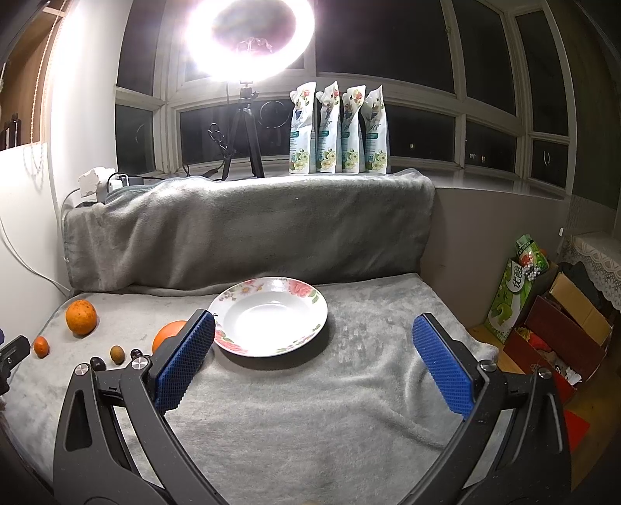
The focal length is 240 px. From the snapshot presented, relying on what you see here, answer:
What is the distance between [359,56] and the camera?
0.915 meters

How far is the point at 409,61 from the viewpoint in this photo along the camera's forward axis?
93.8cm

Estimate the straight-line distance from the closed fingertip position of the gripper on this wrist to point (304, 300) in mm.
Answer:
250

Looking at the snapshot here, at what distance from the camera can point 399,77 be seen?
978mm

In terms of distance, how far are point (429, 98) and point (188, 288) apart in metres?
1.379

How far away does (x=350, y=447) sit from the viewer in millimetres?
165

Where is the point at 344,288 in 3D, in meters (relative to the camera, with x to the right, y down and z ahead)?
(0.060, 0.079, 0.430)

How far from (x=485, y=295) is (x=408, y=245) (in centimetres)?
38.1

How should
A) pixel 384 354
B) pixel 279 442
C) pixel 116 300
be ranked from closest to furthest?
pixel 279 442 → pixel 384 354 → pixel 116 300

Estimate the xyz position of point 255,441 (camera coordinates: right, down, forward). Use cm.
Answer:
(-5.5, 19.4, 17.3)

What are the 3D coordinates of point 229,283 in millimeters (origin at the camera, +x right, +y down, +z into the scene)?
(-158, 72, 434)

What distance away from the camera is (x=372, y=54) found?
913 millimetres

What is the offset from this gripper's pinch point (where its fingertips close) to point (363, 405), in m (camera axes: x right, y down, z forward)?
(0.054, 0.133, 0.080)

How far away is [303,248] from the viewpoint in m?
0.424

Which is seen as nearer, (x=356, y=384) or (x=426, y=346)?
(x=426, y=346)

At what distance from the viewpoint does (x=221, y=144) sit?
0.419m

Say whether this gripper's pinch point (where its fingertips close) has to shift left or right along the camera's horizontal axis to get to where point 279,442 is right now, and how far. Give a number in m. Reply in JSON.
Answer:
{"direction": "left", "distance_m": 0.033}

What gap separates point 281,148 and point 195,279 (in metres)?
0.889

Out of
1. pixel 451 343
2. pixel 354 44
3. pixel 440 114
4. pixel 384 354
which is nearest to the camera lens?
pixel 451 343

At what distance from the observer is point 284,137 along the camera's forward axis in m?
1.094

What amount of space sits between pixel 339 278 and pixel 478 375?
0.394m

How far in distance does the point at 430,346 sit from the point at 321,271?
35.4 cm

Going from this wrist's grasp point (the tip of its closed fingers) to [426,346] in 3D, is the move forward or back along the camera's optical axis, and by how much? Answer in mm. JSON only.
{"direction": "back", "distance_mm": 34}

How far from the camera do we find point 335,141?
0.518 m

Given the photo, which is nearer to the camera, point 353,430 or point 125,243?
point 353,430

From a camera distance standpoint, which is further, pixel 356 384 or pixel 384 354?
pixel 384 354

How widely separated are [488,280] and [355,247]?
0.453 meters
